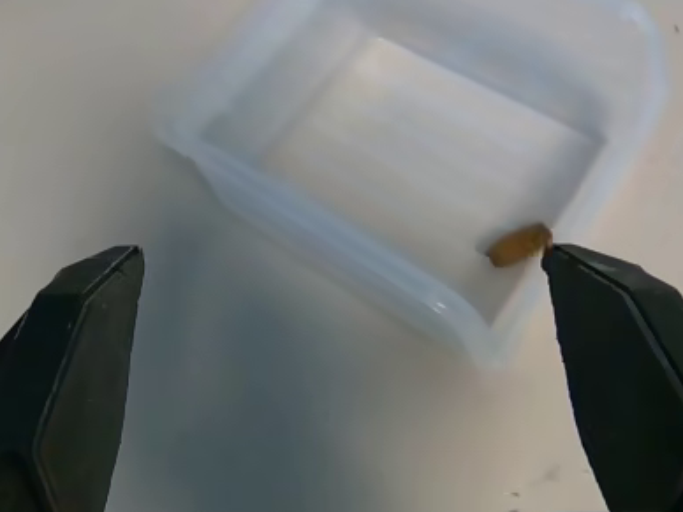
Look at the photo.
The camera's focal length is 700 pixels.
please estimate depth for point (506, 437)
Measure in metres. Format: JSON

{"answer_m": 0.189}

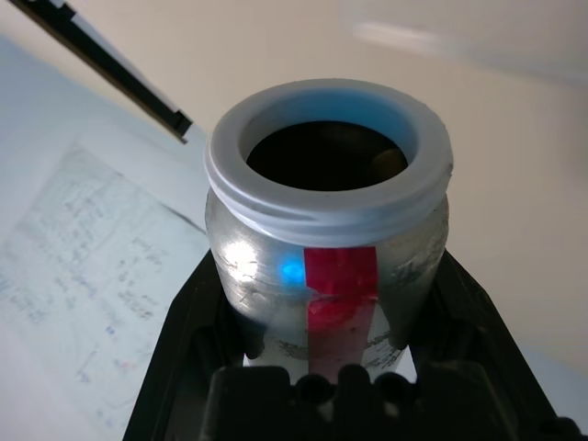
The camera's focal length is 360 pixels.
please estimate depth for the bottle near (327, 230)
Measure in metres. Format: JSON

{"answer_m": 0.062}

